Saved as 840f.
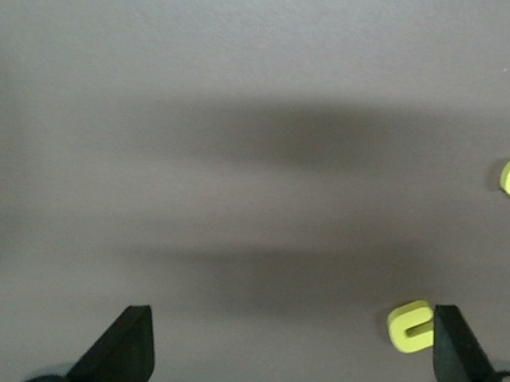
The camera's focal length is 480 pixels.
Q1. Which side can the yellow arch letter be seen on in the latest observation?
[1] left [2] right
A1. [2]

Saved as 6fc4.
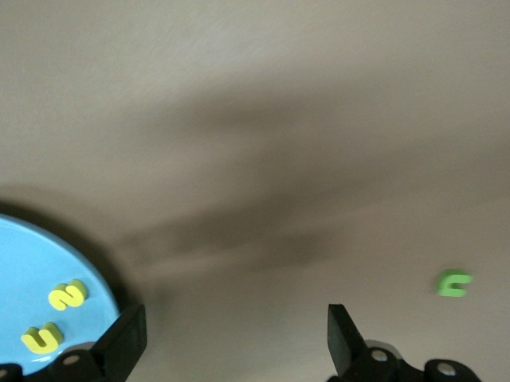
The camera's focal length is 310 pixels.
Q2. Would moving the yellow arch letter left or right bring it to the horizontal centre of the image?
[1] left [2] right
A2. [2]

